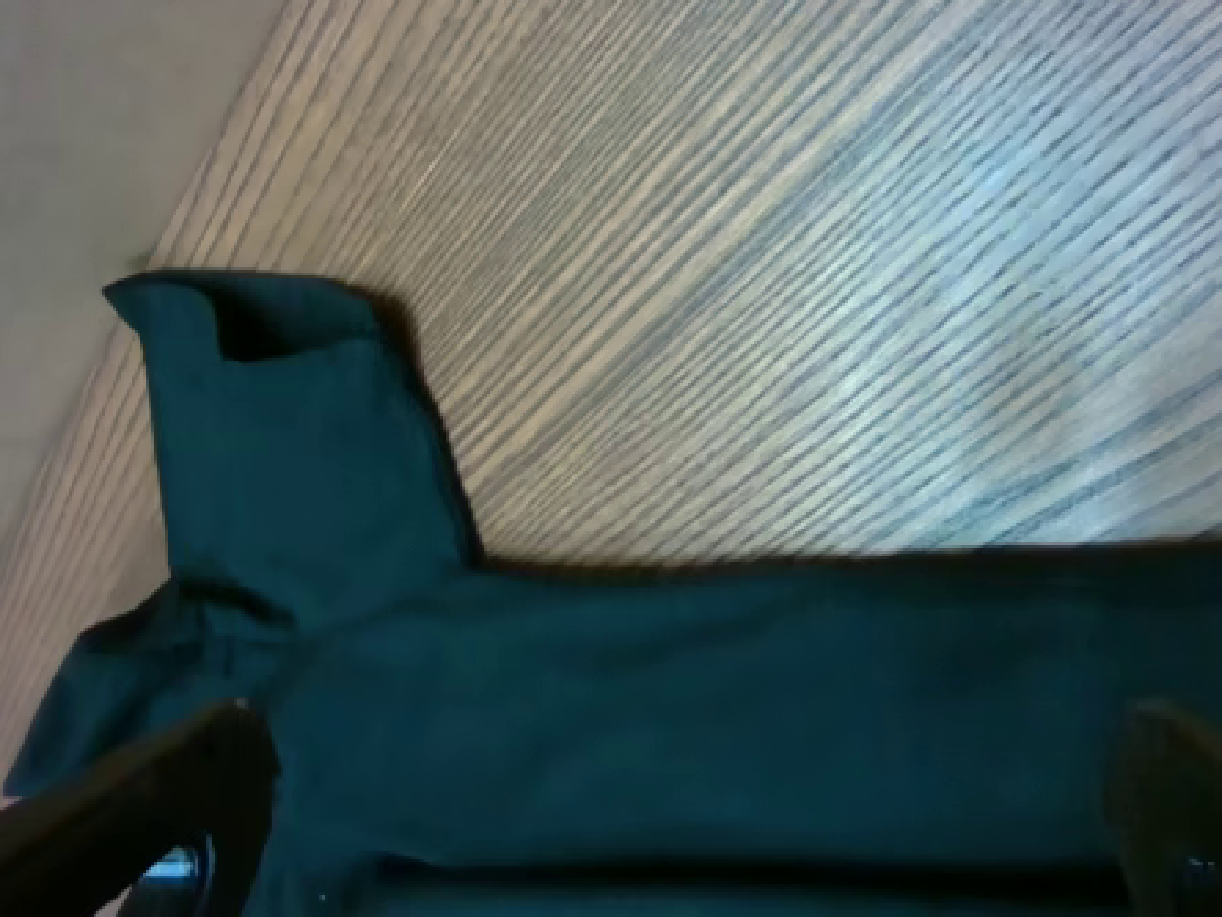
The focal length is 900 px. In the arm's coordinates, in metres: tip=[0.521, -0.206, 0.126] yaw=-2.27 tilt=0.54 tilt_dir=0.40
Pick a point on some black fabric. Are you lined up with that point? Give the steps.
Black fabric: pixel (661, 742)
Going straight down, the gripper lands at: (958, 473)
Gap right in the image: about -0.080 m
Gap up in the image: about -0.092 m
Image right, in the arm's axes = (cos(yaw), sin(yaw)) = (cos(-2.27), sin(-2.27)) = (-0.644, -0.765)
Image up, in the arm's axes = (-sin(yaw), cos(yaw)) = (0.765, -0.644)
Move = gap right * image right + gap up * image up = -0.080 * (-0.644, -0.765) + (-0.092) * (0.765, -0.644) = (-0.019, 0.120) m
Goal = tip + move = (0.521, -0.206) + (-0.019, 0.120) = (0.502, -0.086) m
Length of the move = sqrt((-0.019)^2 + 0.120^2) = 0.121 m
Lined up (within 0.02 m)? 0.121 >= 0.02, so no
